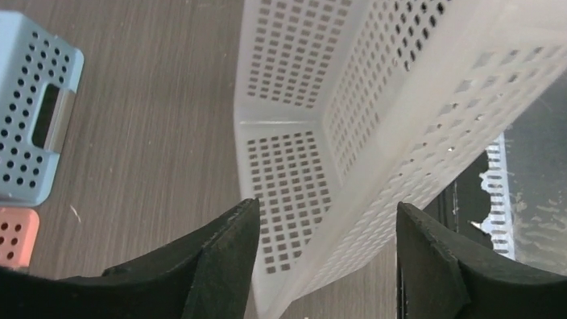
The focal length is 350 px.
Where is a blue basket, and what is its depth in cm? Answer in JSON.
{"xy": [37, 64], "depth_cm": 39.0}
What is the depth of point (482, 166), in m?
0.43
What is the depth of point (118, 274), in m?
0.07
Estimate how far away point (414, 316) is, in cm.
11.7
